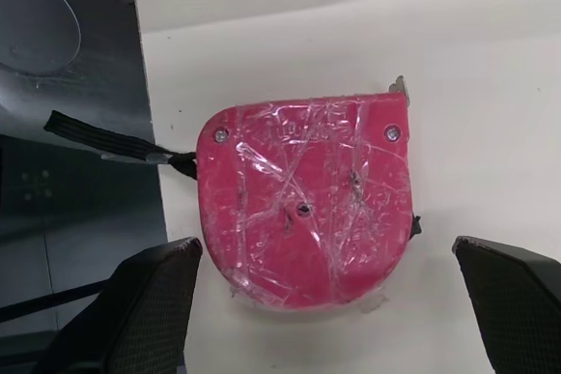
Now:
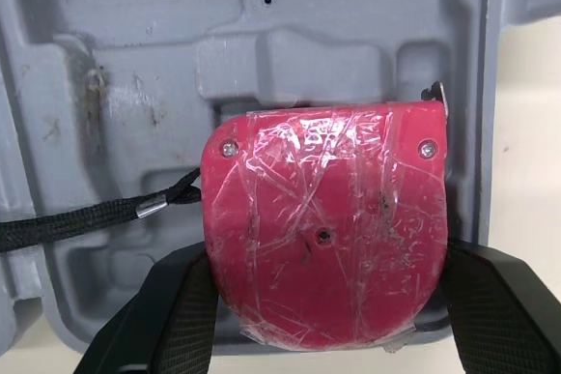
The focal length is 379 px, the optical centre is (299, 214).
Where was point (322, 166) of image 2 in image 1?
moved
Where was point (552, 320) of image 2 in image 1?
on the gripper
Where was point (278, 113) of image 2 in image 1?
moved
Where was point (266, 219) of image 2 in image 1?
moved
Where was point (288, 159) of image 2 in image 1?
moved
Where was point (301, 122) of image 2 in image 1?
moved
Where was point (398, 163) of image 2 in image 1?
moved
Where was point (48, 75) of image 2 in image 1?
out of view
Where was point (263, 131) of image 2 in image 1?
moved
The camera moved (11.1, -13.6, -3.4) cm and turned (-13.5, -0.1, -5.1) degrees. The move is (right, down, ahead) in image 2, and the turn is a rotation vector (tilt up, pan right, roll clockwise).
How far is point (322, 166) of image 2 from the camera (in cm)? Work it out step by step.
Same point in image 1: it moved, so can't triangulate
Depth by eye: about 8.4 cm
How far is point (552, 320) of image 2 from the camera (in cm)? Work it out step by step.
Same point in image 1: it moves with the camera, so can't triangulate
Depth by eye: about 6.2 cm
